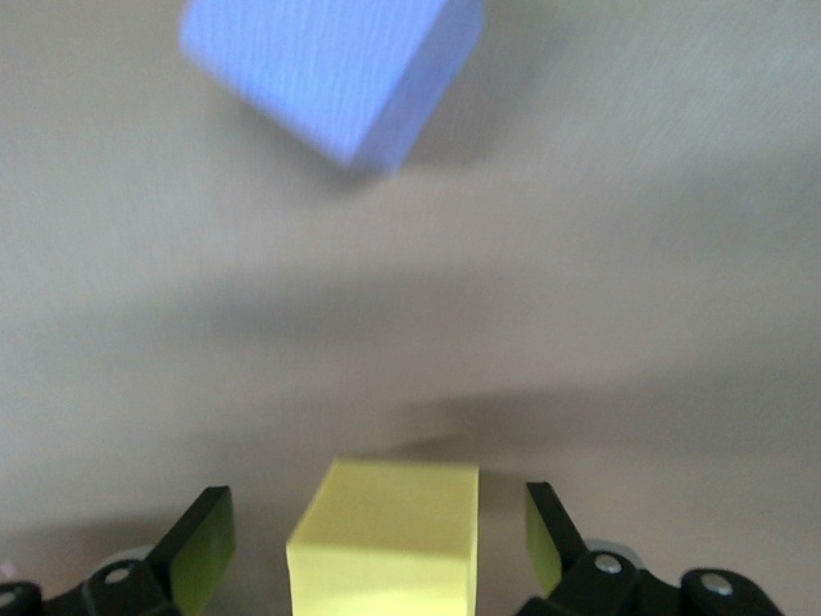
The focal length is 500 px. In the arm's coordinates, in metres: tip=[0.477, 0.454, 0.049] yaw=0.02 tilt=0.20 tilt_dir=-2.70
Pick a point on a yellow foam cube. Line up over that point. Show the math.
Yellow foam cube: at (382, 542)
Where the gripper would land: (409, 425)
Offset right in the image ≈ 0.005 m (as if seen from straight overhead; perspective puts the point's pixel left of the landing spot)
Offset up in the image ≈ -0.006 m
Image right, in the arm's axes = (cos(yaw), sin(yaw)) = (cos(0.02), sin(0.02)) = (1.000, 0.020)
Image up, in the arm's axes = (-sin(yaw), cos(yaw)) = (-0.020, 1.000)
Move = offset right · image right + offset up · image up = 0.005 · (1.000, 0.020) + (-0.006) · (-0.020, 1.000) = (0.005, -0.006) m
Goal = tip + move = (0.477, 0.454) + (0.005, -0.006) = (0.482, 0.448) m
Length of the move = √(0.005² + (-0.006)²) = 0.008 m
Lined up before moving (within 0.02 m)? 0.008 < 0.02, so yes
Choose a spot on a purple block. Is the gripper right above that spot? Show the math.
Purple block: at (354, 73)
Where the gripper would land: (409, 425)
Offset right in the image ≈ -0.001 m
Offset up in the image ≈ 0.126 m
Image right, in the arm's axes = (cos(yaw), sin(yaw)) = (cos(0.02), sin(0.02)) = (1.000, 0.020)
Image up, in the arm's axes = (-sin(yaw), cos(yaw)) = (-0.020, 1.000)
Move = offset right · image right + offset up · image up = -0.001 · (1.000, 0.020) + 0.126 · (-0.020, 1.000) = (-0.004, 0.126) m
Goal = tip + move = (0.477, 0.454) + (-0.004, 0.126) = (0.473, 0.580) m
Length of the move = √((-0.004)² + 0.126²) = 0.126 m
Lined up (within 0.02 m)? 0.126 ≥ 0.02, so no
